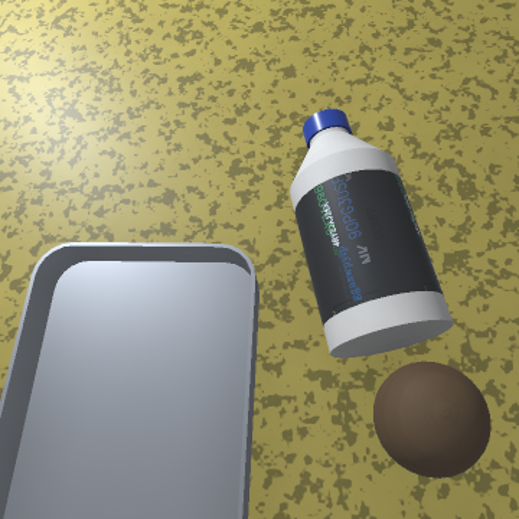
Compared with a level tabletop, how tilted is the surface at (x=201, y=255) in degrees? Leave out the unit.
89
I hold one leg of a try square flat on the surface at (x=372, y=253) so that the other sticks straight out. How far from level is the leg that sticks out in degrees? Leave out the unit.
84
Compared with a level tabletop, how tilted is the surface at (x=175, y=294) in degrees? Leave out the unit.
0
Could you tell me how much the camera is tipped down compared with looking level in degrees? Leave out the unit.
67
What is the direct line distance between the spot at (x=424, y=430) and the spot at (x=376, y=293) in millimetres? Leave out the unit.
66
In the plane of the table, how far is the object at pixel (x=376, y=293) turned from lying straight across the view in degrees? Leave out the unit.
79
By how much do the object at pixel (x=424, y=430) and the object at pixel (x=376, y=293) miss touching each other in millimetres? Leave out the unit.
13
